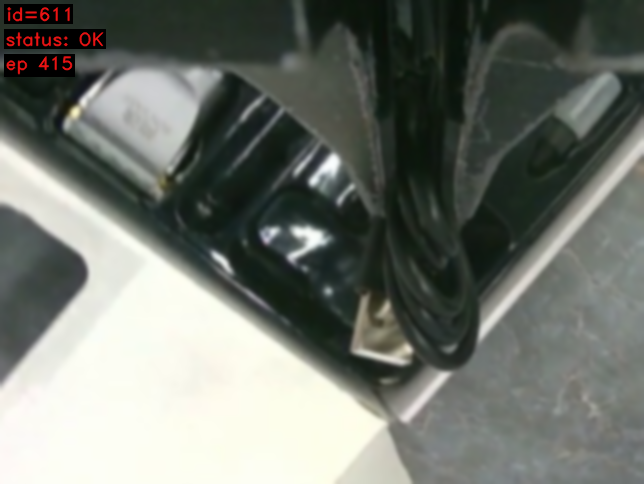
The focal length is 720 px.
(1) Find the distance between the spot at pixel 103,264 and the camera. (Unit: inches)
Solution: 11.3 inches
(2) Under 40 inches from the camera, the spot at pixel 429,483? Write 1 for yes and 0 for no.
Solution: 1
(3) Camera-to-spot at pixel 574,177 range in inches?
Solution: 12.8 inches
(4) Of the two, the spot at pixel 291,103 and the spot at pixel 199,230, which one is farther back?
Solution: The spot at pixel 199,230
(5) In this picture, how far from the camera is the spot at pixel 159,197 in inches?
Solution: 11.8 inches
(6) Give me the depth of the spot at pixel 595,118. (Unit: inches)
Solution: 12.7 inches
